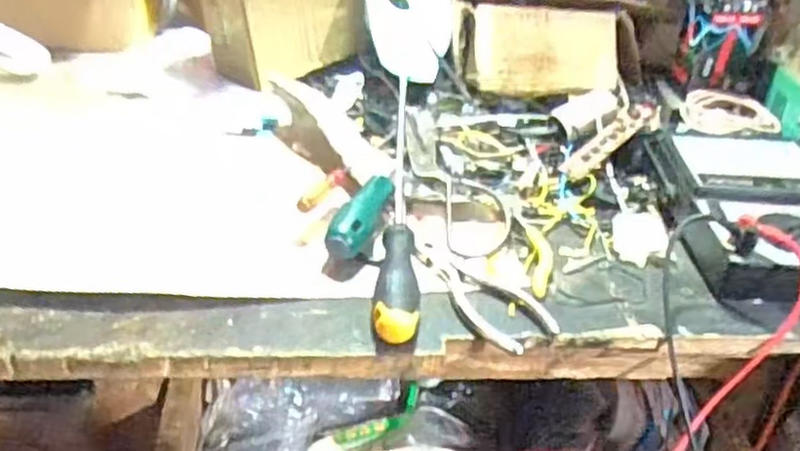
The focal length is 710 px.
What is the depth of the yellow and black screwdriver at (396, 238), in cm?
54.9
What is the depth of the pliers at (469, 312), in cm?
46.1
